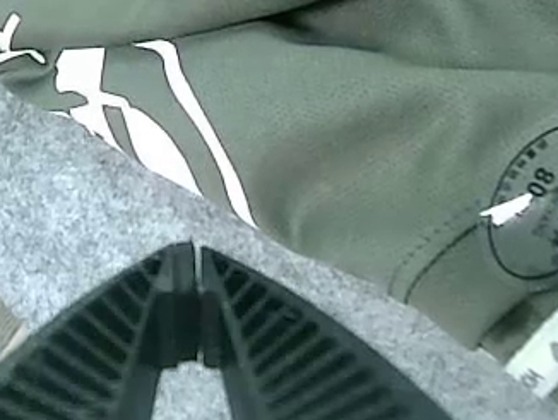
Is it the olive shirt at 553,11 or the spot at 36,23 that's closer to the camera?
Of the olive shirt at 553,11 and the spot at 36,23, the one in front from the camera's view is the olive shirt at 553,11.
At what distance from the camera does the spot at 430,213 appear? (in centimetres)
From where the picture was taken, the spot at 430,213 is about 17.1 cm away.
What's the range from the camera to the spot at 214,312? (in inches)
The camera sees the spot at 214,312 at a depth of 4.8 in.
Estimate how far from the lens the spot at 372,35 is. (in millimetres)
The distance between the lens and the spot at 372,35 is 194 mm.
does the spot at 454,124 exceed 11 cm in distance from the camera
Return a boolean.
true
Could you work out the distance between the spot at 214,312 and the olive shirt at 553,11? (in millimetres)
The real-world distance between the spot at 214,312 and the olive shirt at 553,11 is approximately 110 mm.
